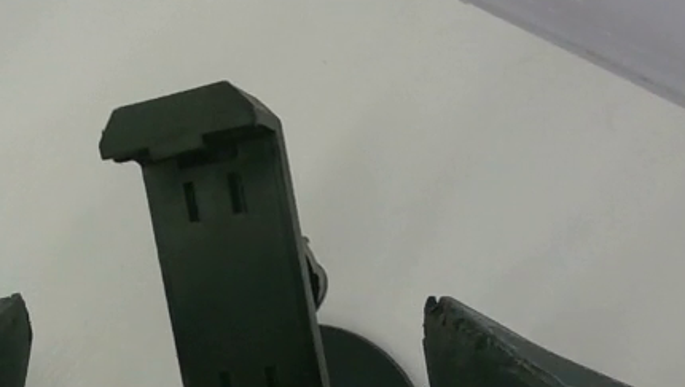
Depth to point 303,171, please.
38.7 centimetres
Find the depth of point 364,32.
42.8 centimetres
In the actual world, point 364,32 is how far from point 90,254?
20.9 centimetres
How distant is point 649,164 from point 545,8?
10.4 centimetres
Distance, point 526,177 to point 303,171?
11.6 centimetres
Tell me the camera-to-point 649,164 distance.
37.2 centimetres
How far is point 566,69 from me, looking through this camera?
40.3 centimetres
